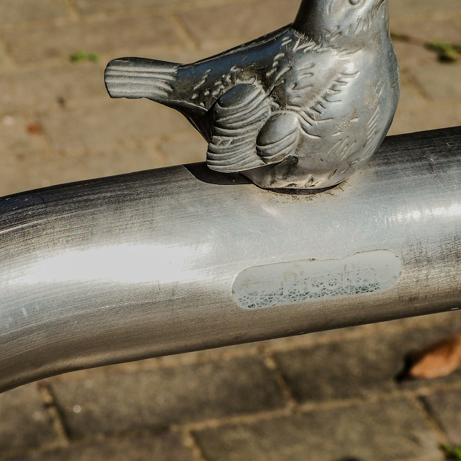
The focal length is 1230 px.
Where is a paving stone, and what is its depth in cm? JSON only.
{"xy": [166, 395], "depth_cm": 108.2}
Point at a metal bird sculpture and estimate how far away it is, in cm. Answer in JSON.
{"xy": [291, 86], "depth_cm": 46.8}
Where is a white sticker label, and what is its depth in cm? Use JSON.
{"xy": [315, 280], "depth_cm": 45.9}
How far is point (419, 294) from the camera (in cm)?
47.0
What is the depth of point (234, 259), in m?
0.454
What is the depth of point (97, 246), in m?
0.447
